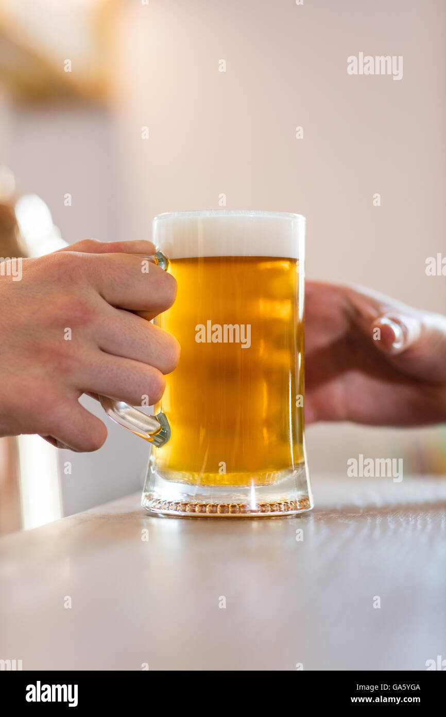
Question: Guess how far the glass base is from the lens.
Answer: about 493 mm

Question: Between the beer mug at pixel <228, 369> and the white foam head at pixel <229, 233>, what's the distance?
Answer: about 68 mm

Question: camera to the white foam head distance pls
Answer: about 499 mm

Question: the camera and the thick glass rim less than 300 mm apart? Return a boolean.
Answer: false

Question: How far back from the lens is the beer mug?
Answer: about 498 mm

Question: how far away is the point at <66, 341> from the camera in this shot
Answer: about 488 mm

Question: Judge whether the point at <25, 405> lies more than 1000 mm away from the camera. Return a boolean.
Answer: false

Question: How far is the point at <258, 247> from where the picture was taken?
Answer: about 501 mm

